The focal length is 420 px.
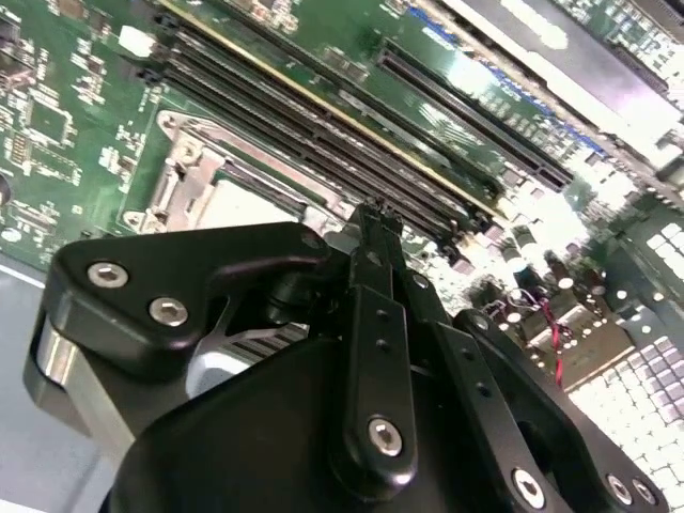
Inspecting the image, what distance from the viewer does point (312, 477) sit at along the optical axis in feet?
0.198

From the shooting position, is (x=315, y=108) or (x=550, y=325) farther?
(x=550, y=325)

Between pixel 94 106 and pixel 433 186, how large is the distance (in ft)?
0.469

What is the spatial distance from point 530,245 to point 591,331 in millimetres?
55

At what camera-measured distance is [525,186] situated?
6.86 inches

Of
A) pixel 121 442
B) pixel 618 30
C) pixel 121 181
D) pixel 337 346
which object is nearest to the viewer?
pixel 121 442

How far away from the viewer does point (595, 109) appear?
3.56 inches

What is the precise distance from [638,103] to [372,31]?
9.1cm

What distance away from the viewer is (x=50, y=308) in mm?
69

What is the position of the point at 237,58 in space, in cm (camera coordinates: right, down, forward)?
(-3.8, -7.2, 15.3)

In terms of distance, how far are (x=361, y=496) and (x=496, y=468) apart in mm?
22

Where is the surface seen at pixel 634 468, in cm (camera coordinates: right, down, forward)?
(6.0, 4.4, 8.5)

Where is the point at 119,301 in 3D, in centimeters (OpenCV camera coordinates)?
(-3.6, 0.8, 6.8)

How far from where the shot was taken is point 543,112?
0.521 ft

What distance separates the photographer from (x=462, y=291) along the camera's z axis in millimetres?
211

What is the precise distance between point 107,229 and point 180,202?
4.9 centimetres

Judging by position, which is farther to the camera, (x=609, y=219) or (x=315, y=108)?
(x=609, y=219)

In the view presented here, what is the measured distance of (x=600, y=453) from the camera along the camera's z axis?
8.4cm

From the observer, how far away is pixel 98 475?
0.179 m

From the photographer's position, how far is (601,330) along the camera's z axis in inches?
7.59

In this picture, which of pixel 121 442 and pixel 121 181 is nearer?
pixel 121 442

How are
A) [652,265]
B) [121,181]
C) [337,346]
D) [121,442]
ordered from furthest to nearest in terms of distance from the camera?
1. [121,181]
2. [652,265]
3. [337,346]
4. [121,442]

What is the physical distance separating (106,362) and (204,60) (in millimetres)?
123
